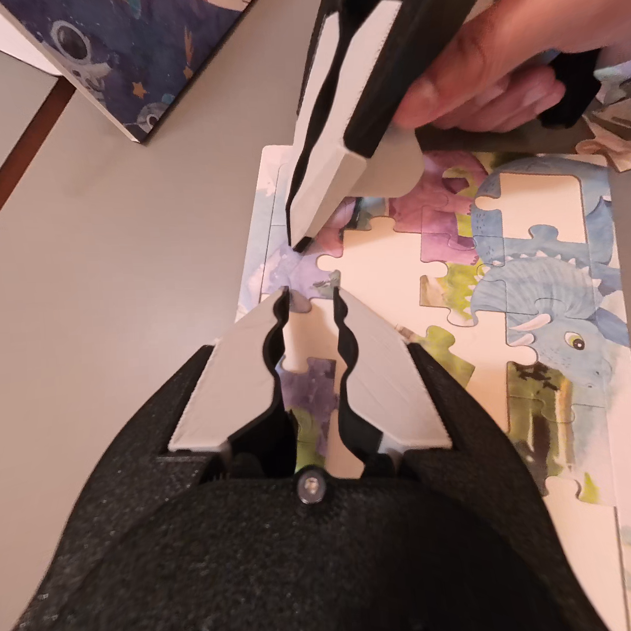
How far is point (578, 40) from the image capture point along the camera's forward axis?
0.10 metres

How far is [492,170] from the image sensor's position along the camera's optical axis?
0.550 ft

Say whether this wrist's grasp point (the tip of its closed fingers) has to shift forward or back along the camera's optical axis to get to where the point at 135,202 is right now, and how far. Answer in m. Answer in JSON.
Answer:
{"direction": "forward", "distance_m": 0.029}

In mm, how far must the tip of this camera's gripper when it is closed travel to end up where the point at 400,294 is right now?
50

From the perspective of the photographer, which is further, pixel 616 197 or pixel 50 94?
pixel 50 94

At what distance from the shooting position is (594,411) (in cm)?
13.7

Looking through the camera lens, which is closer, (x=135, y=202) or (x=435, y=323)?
(x=435, y=323)

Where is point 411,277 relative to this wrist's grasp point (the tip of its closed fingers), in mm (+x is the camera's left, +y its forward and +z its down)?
(-57, 5, -8)

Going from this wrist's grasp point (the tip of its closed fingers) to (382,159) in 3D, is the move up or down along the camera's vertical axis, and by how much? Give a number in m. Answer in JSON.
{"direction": "up", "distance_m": 0.059}

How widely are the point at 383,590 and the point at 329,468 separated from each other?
0.11 metres

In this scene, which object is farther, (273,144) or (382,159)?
(273,144)

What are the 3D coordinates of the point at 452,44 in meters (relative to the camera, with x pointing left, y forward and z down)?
(-0.047, 0.092, -0.094)

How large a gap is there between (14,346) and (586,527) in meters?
0.33

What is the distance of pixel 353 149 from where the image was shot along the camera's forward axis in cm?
10.5

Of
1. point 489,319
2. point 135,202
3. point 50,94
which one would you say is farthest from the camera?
point 50,94

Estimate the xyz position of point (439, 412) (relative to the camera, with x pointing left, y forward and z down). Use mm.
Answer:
(-33, 70, 26)

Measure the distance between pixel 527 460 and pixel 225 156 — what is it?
0.26 m

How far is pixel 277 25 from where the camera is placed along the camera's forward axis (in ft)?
0.67

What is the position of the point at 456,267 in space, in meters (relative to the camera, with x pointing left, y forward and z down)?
(-0.084, 0.157, -0.029)

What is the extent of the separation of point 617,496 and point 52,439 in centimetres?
30.0

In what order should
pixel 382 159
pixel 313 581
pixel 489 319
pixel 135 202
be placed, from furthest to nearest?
pixel 135 202 → pixel 489 319 → pixel 382 159 → pixel 313 581

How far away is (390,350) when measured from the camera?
91 millimetres

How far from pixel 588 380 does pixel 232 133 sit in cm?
26.5

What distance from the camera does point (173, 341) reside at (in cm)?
16.0

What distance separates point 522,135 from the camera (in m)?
0.17

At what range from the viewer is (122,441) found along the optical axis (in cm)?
6.3

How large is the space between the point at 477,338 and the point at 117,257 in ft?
0.75
